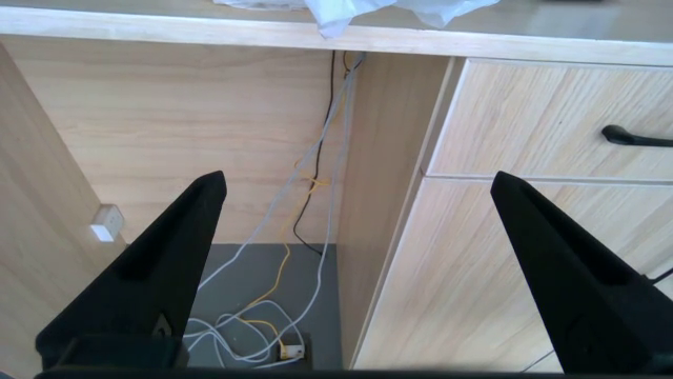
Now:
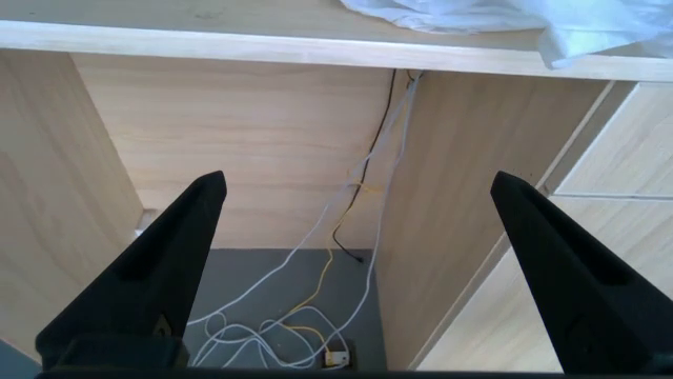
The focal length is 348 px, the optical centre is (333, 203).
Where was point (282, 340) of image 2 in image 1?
[238, 334]
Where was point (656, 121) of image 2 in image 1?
[505, 99]
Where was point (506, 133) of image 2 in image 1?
[397, 117]
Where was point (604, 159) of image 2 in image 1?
[470, 139]
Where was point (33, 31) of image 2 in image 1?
out of view
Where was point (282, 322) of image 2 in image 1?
[239, 316]
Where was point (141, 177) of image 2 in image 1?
[95, 172]
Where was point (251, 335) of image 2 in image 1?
[207, 329]
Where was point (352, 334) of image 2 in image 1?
[308, 327]
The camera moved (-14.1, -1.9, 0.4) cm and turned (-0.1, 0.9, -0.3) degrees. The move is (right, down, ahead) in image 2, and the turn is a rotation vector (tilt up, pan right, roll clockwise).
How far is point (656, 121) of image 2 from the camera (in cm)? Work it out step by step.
Match in image 1: (505, 99)
Lens distortion: too large to triangulate
Estimated depth: about 30.8 cm
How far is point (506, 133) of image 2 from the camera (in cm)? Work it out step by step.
Match in image 1: (397, 117)
Lens distortion: small
Without the rotation = (397, 117) rotated by (0.1, -0.9, 0.3) degrees = (392, 117)
Disparity in x = 392 - 506 = -114 px
Pixels from centre = 392 - 333 = 59 px
Depth = (focal length * move right - pixels from centre * move ahead) / disparity = (348 * (-14.1) - 59 * 0.4) / (-114) = (-4906.8 - 23.6) / (-114) = -4930.4 / (-114) = 43.2 cm
